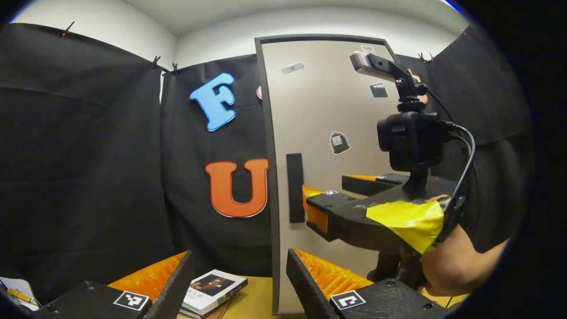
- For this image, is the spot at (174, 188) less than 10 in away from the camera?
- No.
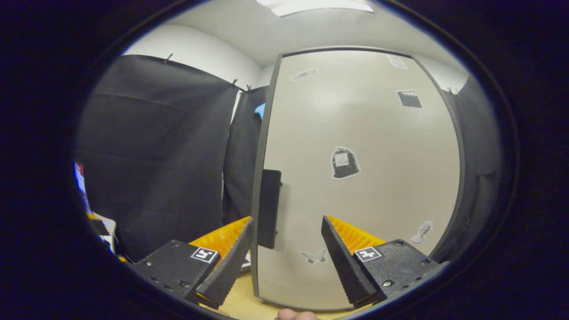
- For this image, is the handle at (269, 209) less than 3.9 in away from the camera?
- No.
